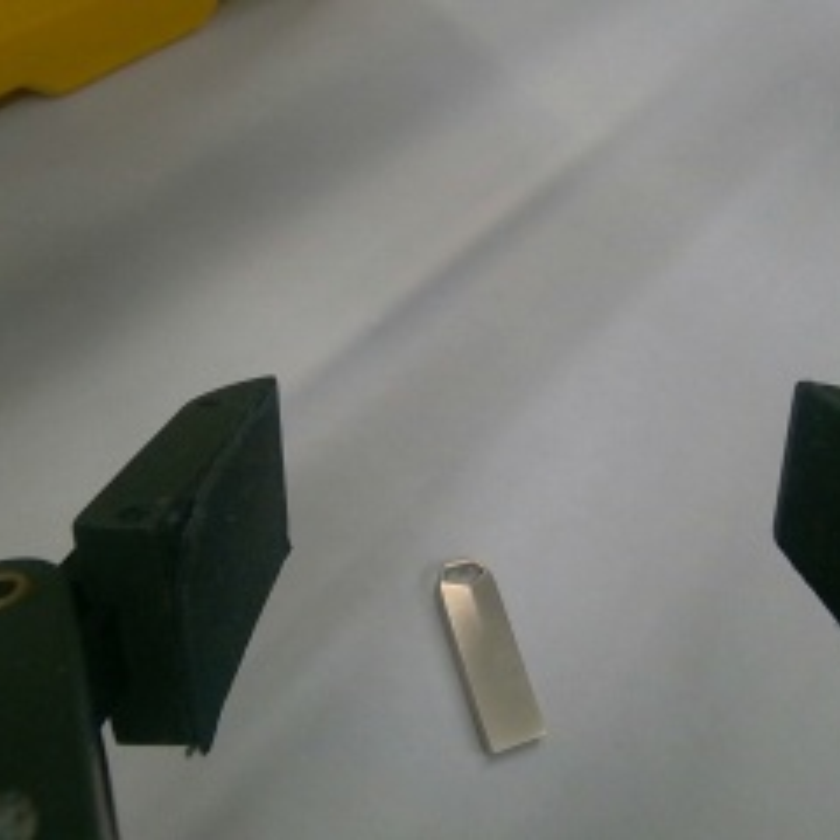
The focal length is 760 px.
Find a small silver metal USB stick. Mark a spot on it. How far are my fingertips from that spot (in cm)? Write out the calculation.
Where the fingertips would meet: at (523, 433), depth ~ 11.2 cm
Small silver metal USB stick: at (491, 652), depth ~ 15.5 cm
Forward = object depth - fingertip depth = 15.5 - 11.2 = 4.3 cm
Right of the fingertips ~ -0.2 cm
Down from the fingertips ~ 4.5 cm
Straight-line distance = sqrt(forward**2 + right**2 + down**2) = sqrt(4.3**2 + (-0.2)**2 + 4.5**2) = 6.2 cm
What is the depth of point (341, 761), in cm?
14.2
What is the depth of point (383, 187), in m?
0.211
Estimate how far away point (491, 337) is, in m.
0.197
